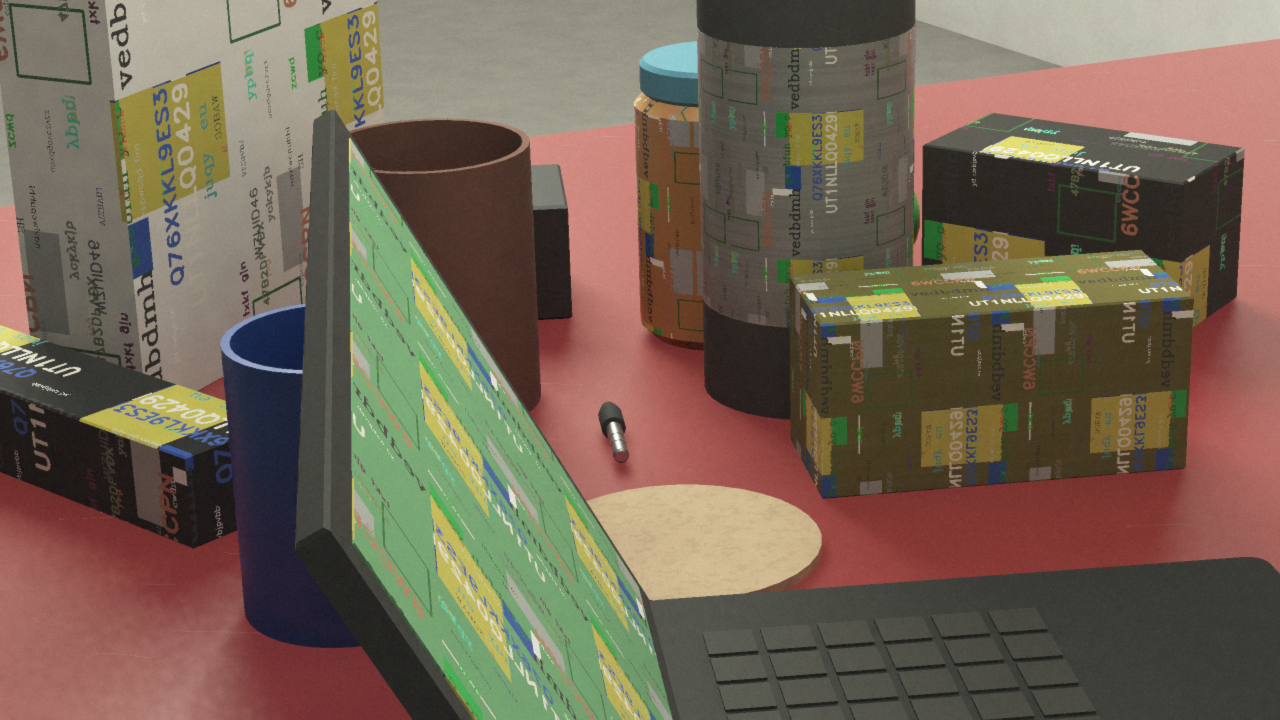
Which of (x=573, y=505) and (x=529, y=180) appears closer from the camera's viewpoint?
(x=573, y=505)

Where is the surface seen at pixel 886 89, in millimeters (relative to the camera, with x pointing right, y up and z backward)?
(97, 107, -1006)

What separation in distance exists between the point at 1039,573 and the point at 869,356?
119mm

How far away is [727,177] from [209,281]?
0.232 metres

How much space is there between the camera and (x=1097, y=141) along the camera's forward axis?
1.160m

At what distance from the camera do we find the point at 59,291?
106.2 centimetres

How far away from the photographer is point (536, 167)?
121.0cm

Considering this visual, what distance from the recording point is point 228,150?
1.090 meters

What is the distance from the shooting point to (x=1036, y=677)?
797 mm

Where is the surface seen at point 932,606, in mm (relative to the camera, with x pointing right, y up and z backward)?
(97, -82, -849)

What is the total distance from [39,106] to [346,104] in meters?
0.172

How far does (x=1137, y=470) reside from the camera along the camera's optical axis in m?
0.980

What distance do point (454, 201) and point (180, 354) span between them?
153 mm

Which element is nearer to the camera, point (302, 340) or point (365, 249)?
point (365, 249)

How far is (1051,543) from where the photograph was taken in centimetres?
92.2

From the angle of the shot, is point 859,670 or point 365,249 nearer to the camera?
point 365,249

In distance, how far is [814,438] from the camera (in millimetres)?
970
